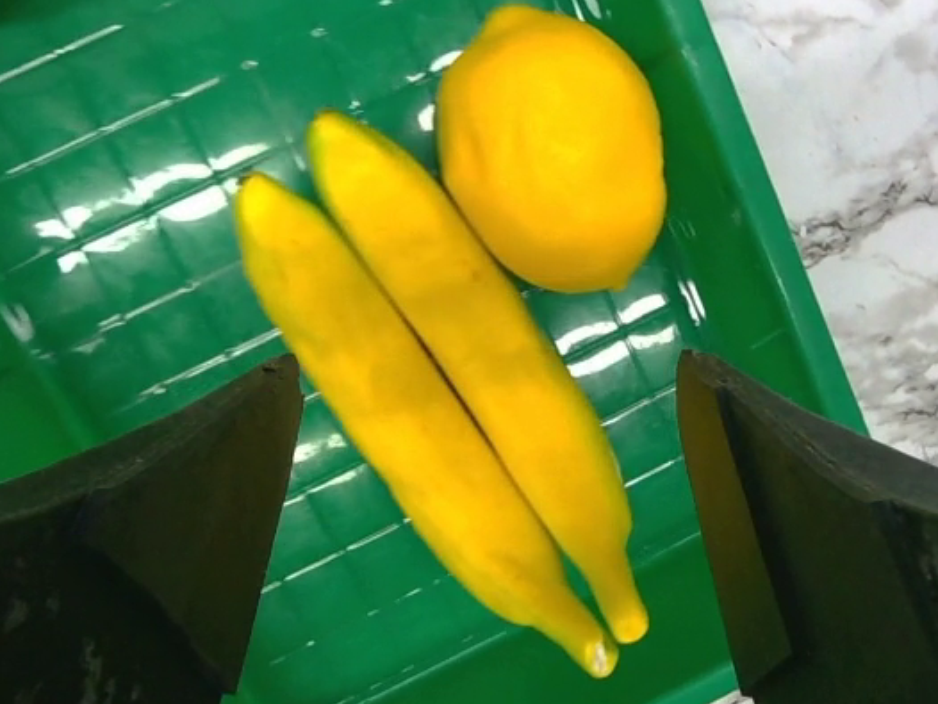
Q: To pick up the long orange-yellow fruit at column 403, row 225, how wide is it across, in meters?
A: around 0.032 m
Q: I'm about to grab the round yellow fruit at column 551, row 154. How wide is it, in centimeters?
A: around 6.4 cm
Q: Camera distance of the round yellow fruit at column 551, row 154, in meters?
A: around 0.184 m
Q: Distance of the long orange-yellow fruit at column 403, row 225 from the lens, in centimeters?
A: around 20.1 cm
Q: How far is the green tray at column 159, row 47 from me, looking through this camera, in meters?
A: around 0.224 m
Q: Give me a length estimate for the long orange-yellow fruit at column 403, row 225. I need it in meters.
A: around 0.152 m
